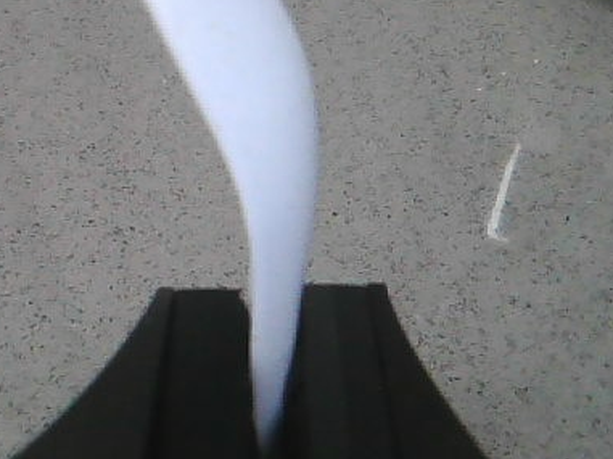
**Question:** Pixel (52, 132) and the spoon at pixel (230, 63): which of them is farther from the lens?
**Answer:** Pixel (52, 132) is deeper.

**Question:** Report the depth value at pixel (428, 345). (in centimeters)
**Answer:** 42.4 centimeters from the camera.

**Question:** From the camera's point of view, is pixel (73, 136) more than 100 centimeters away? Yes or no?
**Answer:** no

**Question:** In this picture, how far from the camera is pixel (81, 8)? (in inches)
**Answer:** It's 21.8 inches away.

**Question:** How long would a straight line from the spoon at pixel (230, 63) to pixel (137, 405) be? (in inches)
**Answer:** approx 1.6 inches

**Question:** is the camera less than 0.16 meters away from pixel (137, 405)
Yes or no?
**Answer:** yes

